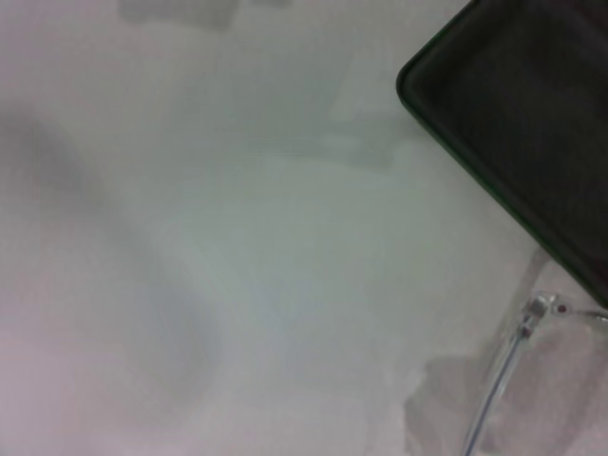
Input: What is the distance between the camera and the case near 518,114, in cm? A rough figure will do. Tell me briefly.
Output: Relative to the camera, the case near 518,114 sits at a depth of 20cm.
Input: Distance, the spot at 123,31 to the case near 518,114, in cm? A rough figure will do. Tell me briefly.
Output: The vector from the spot at 123,31 to the case near 518,114 has a length of 17cm.
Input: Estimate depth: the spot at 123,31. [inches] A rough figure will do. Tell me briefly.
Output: In this image, the depth of the spot at 123,31 is roughly 10in.
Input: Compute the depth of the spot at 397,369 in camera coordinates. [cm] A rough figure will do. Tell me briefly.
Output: Along the camera's viewing axis, the spot at 397,369 is 22cm out.
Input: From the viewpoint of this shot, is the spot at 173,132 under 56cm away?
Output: yes
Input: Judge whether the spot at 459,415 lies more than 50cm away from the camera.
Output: no
